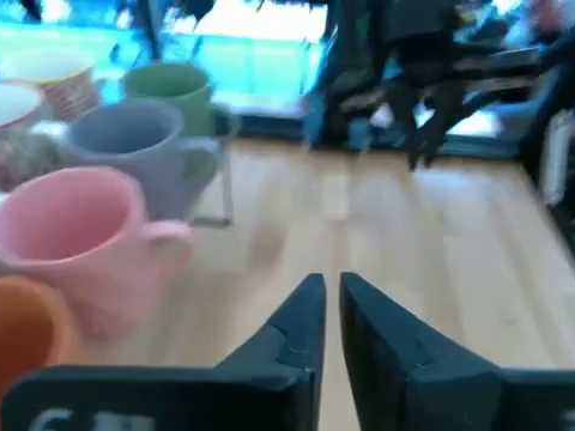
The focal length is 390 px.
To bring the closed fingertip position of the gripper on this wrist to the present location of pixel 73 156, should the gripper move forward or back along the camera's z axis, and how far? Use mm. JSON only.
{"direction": "forward", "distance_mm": 171}

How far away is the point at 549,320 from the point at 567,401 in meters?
0.557

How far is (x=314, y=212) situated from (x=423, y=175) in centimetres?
22.6

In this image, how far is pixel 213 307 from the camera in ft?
1.550

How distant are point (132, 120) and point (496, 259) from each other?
509mm

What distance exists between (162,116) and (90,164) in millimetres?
73

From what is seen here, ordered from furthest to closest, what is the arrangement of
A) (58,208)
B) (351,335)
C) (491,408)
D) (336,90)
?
(336,90)
(58,208)
(351,335)
(491,408)

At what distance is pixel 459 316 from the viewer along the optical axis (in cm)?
48.0

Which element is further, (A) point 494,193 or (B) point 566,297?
(A) point 494,193

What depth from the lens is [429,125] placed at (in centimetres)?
35.7

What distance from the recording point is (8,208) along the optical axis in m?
0.251

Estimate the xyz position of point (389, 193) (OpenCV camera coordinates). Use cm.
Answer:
(17.0, -3.7, 64.3)

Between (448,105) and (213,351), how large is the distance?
0.354m

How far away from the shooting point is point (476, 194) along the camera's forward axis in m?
0.655

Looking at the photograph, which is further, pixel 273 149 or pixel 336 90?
pixel 273 149

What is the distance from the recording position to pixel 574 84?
61.9cm

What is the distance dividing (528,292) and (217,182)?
484 mm

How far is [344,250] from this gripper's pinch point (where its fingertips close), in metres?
0.446

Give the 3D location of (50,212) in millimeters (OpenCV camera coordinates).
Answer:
(-162, -2, 267)

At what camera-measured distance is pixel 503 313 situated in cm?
48.8

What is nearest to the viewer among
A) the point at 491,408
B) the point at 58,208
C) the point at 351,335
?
the point at 491,408

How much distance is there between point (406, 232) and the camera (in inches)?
22.85

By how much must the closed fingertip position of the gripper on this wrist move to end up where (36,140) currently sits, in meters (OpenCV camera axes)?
(-0.205, -0.078, 0.191)

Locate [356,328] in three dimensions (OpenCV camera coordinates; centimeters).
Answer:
(1.5, 2.4, 8.3)

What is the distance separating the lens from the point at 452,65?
14.50 inches

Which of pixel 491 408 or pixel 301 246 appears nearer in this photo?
pixel 491 408

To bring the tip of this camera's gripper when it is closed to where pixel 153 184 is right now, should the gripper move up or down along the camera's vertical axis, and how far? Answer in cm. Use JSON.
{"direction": "up", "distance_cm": 4.4}
